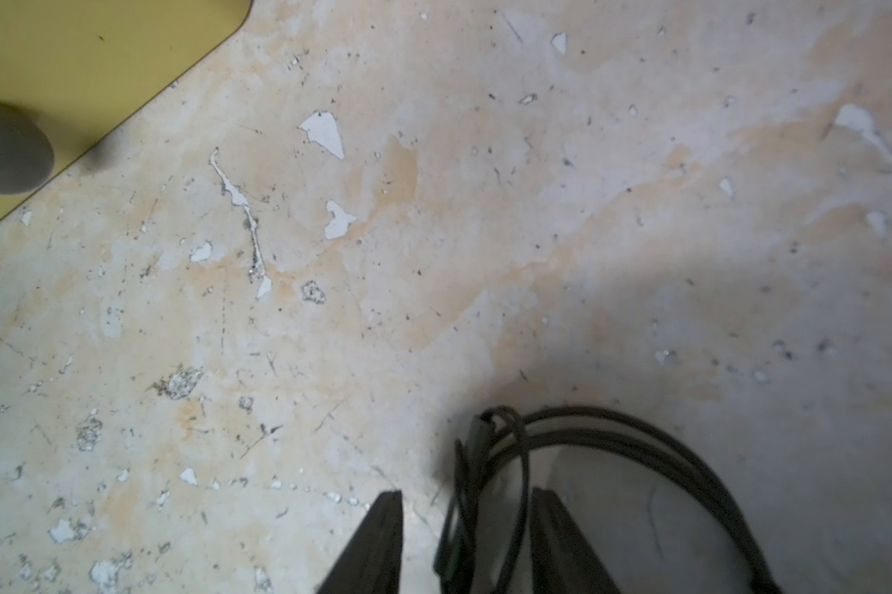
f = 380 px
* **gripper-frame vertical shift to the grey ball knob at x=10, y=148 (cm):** up: 7.2
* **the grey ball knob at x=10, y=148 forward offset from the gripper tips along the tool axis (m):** 0.072
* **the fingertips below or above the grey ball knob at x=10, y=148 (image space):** below
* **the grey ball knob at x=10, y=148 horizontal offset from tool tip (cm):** left: 15.2
